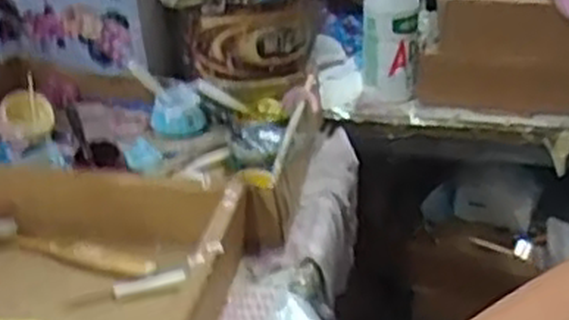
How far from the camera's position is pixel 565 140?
75.5 centimetres

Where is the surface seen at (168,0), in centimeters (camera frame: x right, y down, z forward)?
(-9.8, -13.5, 71.0)

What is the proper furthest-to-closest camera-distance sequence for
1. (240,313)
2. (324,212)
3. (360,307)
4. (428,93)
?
(360,307) → (428,93) → (324,212) → (240,313)

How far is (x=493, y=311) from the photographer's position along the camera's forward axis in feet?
1.44

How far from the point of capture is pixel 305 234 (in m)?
0.62

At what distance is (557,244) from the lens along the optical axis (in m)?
0.96

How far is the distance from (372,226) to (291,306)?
19.75 inches

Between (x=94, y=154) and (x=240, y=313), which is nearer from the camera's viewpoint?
(x=240, y=313)

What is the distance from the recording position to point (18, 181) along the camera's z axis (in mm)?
613

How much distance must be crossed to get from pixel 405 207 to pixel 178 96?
0.41 meters

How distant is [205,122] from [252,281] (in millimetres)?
205

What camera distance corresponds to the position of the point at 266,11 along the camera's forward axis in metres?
0.72

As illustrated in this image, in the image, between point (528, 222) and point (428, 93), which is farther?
point (528, 222)

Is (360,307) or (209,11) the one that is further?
(360,307)

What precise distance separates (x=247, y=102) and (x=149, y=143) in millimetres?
100

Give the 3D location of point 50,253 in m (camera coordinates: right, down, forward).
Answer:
(-0.160, 0.064, 0.592)

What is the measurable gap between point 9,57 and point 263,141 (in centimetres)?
26.5

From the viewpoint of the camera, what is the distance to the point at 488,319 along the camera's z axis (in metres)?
0.43

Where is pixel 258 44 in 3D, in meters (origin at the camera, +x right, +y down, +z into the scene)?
(-0.023, -0.101, 0.736)

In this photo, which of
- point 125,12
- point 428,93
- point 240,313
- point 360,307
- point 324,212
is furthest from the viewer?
point 360,307

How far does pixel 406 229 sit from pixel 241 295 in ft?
1.70

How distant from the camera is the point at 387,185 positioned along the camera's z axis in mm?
1059

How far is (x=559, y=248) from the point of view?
95.5 cm
